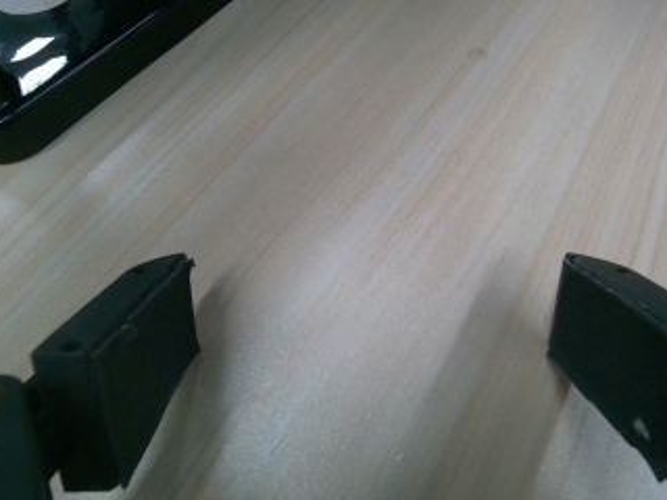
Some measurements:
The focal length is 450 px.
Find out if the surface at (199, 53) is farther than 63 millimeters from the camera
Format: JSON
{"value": true}

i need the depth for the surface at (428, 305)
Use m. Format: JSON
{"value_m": 0.108}

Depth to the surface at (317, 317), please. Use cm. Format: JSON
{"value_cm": 10.6}

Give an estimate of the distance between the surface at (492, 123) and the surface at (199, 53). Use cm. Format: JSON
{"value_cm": 9.7}

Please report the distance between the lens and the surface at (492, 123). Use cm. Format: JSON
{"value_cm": 13.5}

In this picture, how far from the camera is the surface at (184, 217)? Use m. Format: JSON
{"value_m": 0.118}

